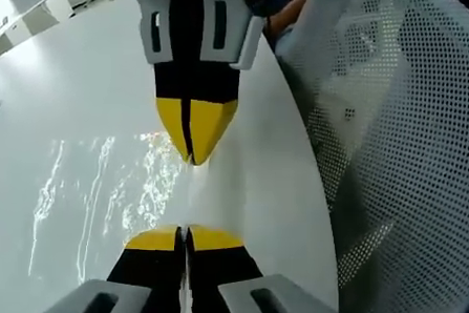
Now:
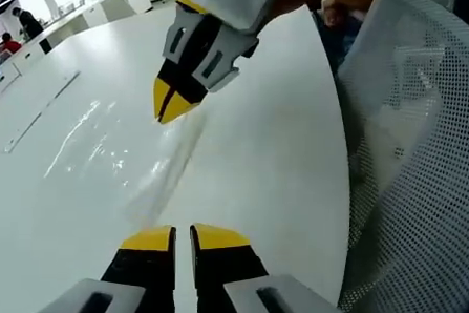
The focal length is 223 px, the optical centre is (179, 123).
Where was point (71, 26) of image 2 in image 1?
out of view
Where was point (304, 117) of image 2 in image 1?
[252, 118]
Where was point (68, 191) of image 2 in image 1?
[10, 253]
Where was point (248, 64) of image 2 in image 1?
hidden
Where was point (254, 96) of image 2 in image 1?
hidden
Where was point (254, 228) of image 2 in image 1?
hidden
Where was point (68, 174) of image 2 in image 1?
[5, 233]
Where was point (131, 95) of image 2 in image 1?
[49, 123]
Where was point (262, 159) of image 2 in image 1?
[211, 183]
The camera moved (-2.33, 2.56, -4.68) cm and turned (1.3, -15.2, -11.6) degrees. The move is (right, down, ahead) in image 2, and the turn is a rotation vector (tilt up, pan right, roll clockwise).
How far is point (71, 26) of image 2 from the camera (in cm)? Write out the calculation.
Match in image 1: out of view, so can't triangulate
Depth ≈ 288.6 cm
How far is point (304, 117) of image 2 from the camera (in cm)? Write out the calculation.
Match in image 1: (252, 118)
Lens distortion: too large to triangulate
Depth ≈ 22.5 cm
